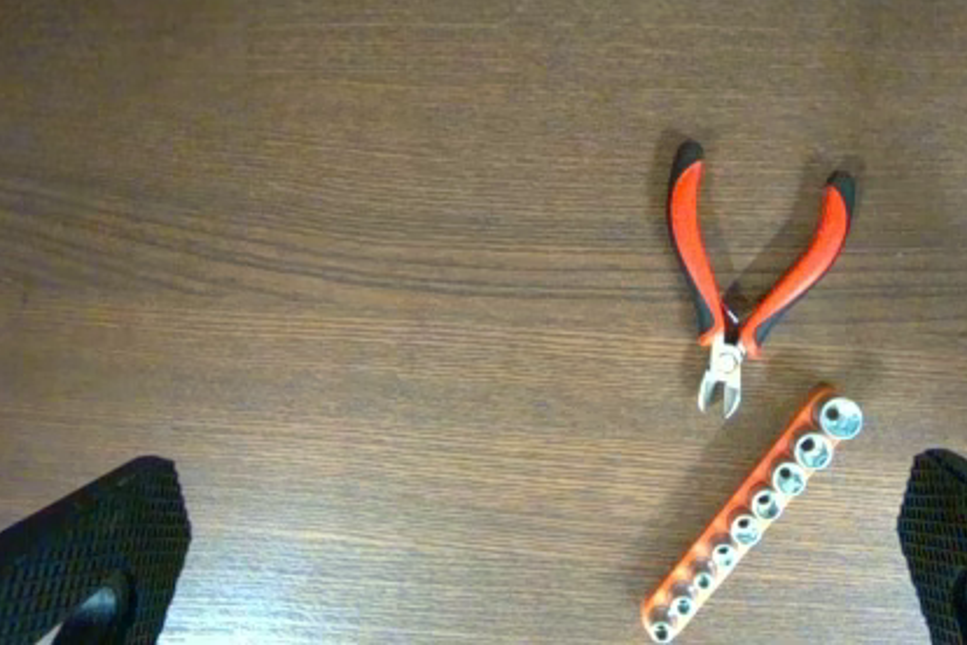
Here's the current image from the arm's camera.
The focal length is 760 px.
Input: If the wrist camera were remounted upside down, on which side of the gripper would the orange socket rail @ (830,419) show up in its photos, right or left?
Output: Left
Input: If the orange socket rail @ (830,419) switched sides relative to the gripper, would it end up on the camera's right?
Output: No
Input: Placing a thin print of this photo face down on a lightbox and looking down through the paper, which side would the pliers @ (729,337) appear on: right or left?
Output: Left
